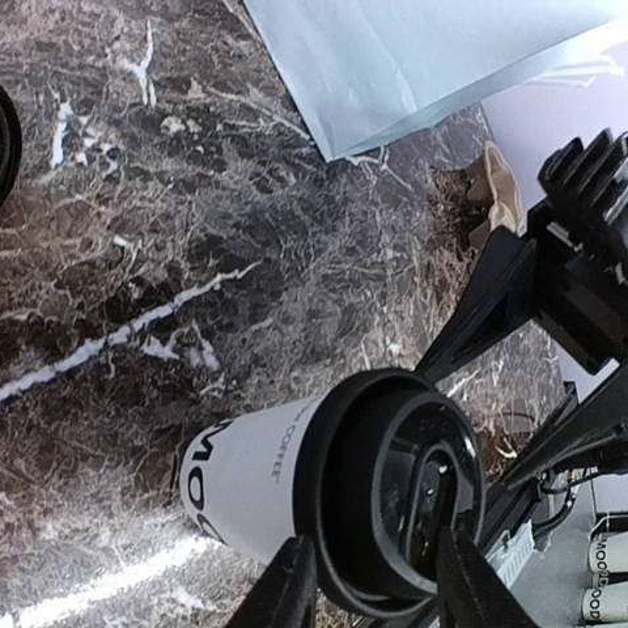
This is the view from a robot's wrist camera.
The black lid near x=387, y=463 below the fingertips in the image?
No
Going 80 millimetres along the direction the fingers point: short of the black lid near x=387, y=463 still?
No
